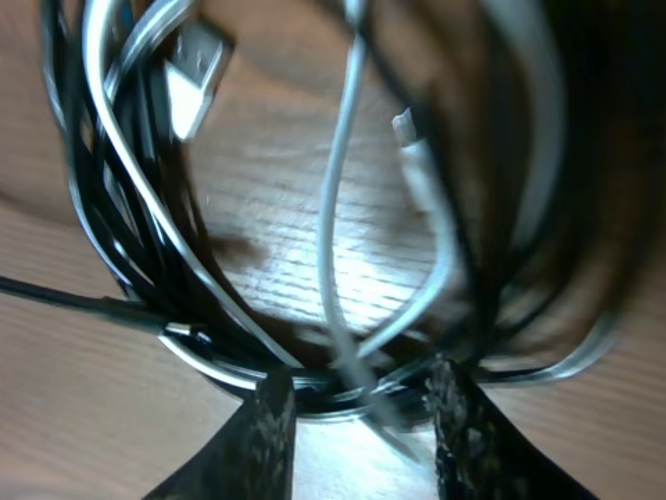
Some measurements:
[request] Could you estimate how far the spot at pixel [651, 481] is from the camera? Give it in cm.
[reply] 12.4
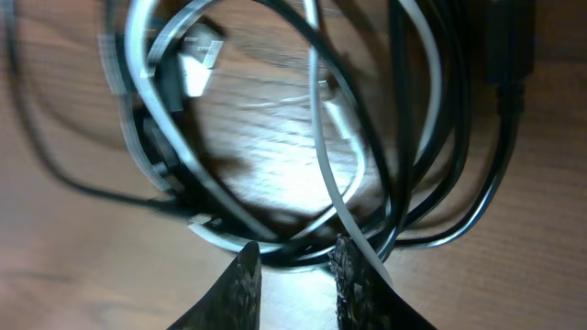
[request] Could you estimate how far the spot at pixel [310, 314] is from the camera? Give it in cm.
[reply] 17.3
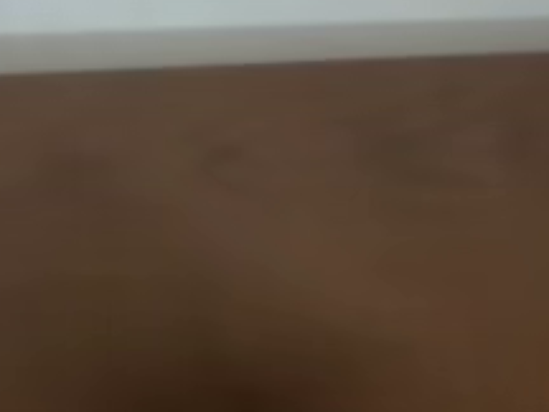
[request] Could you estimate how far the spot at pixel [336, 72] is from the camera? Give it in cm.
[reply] 60.2
